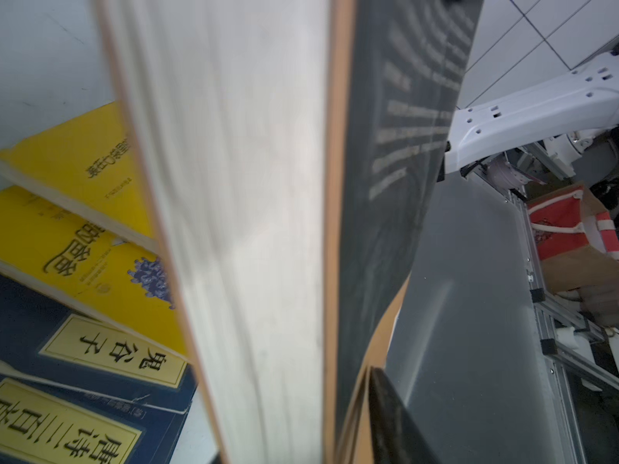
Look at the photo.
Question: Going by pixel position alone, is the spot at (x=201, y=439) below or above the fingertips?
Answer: below

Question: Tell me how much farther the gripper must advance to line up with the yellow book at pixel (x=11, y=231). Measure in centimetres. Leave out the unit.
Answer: 10.7

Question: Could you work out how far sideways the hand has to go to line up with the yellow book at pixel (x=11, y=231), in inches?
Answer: left by 8.8

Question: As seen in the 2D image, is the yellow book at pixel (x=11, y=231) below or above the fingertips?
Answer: above

